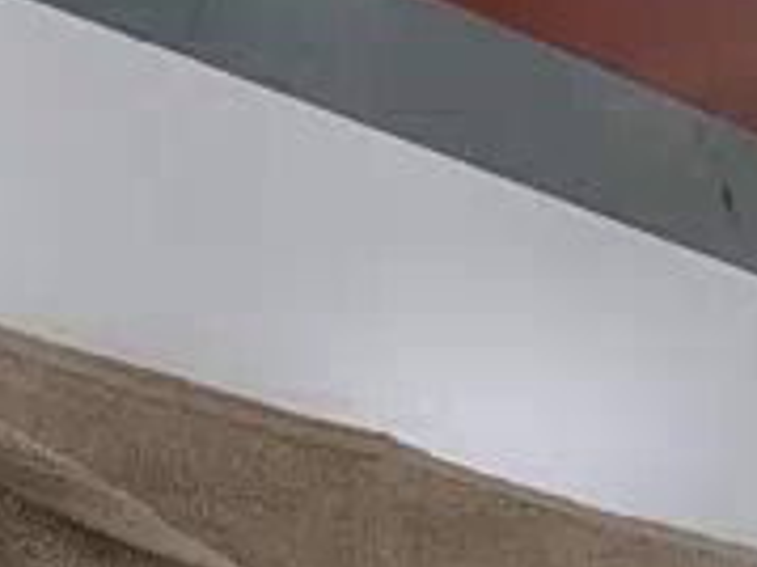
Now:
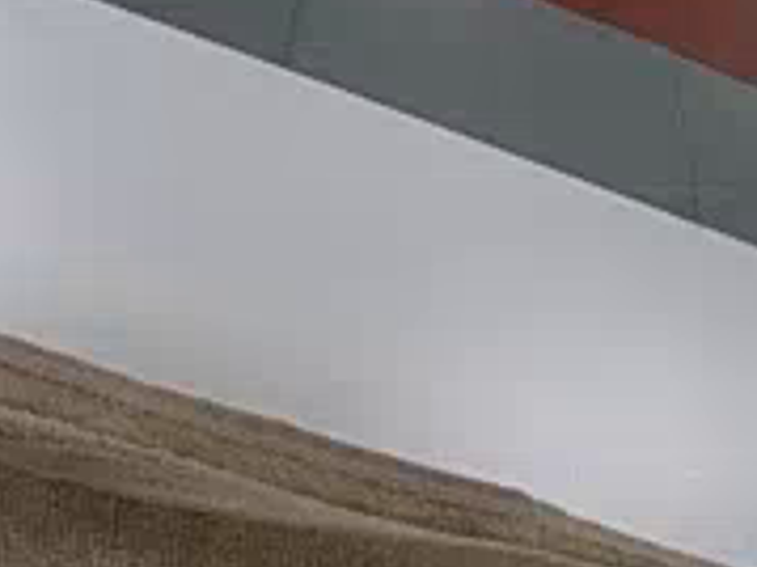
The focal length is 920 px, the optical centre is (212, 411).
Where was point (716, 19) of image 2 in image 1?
[597, 17]
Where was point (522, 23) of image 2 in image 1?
[417, 20]
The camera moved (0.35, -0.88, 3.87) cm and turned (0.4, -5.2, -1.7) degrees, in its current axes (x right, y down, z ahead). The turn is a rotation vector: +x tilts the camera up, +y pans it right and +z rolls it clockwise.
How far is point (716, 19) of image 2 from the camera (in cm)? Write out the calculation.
Same point in image 1: (597, 17)
Lens distortion: small
Corrected for the turn = (597, 17) rotated by (-0.4, 5.2, 1.7) degrees = (710, 21)
Parallax in x = 710 - 716 = -6 px, too small to triangulate
Depth ≈ 212.4 cm
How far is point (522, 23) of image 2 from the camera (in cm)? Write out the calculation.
Same point in image 1: (417, 20)
Lens distortion: small
Corrected for the turn = (417, 20) rotated by (-0.4, 5.2, 1.7) degrees = (518, 25)
Parallax in x = 518 - 522 = -4 px, too small to triangulate
Depth ≈ 189.4 cm
